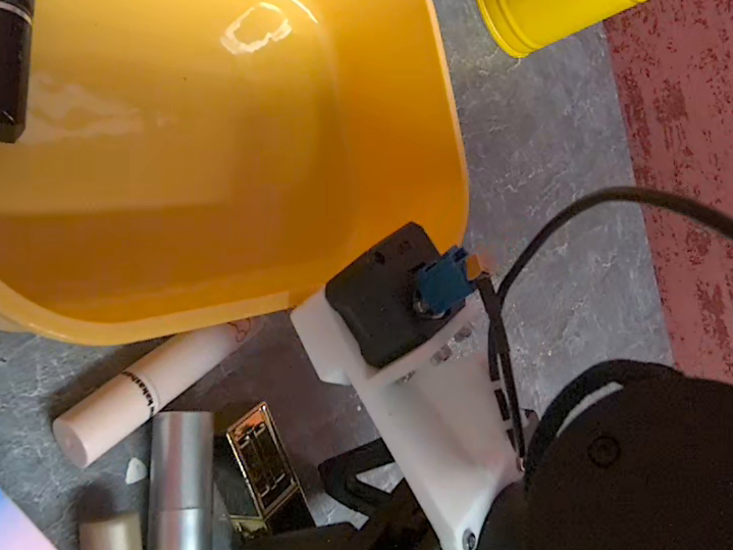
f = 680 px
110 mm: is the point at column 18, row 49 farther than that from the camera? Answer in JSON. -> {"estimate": true}
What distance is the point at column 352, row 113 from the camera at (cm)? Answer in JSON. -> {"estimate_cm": 37.0}
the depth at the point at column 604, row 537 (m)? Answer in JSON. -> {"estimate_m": 0.133}
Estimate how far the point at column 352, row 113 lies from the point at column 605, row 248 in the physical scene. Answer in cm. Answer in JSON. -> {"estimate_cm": 34.4}
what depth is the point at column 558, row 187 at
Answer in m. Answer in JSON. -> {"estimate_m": 0.572}
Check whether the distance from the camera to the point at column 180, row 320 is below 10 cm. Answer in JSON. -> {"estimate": false}
